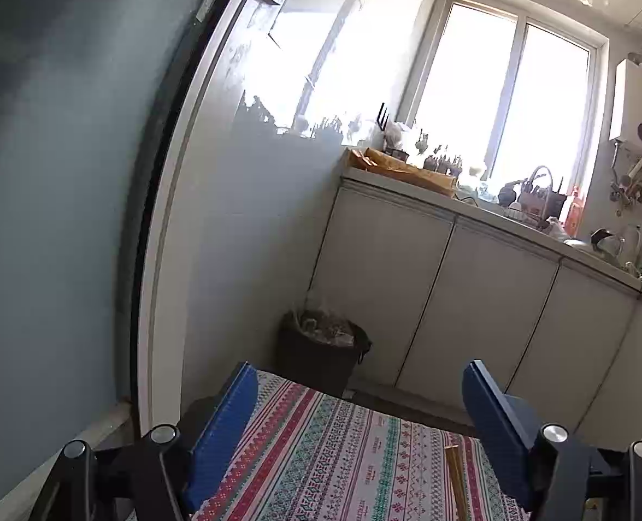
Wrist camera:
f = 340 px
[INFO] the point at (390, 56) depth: 113 cm.
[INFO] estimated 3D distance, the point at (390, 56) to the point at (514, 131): 87 cm.
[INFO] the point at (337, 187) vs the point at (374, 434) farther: The point at (337, 187).
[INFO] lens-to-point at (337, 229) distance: 114 cm.
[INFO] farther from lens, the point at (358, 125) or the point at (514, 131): The point at (514, 131).
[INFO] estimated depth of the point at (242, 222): 60 cm.
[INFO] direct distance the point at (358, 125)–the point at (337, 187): 23 cm.
